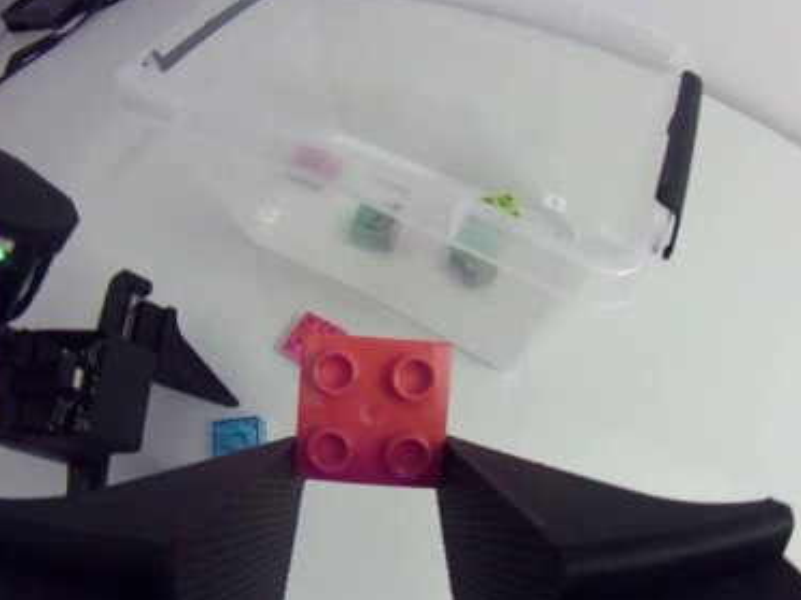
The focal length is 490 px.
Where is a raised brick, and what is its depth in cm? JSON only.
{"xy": [377, 413], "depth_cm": 9.9}
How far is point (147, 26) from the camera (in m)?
0.574
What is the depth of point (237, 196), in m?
0.329
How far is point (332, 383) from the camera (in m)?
0.100
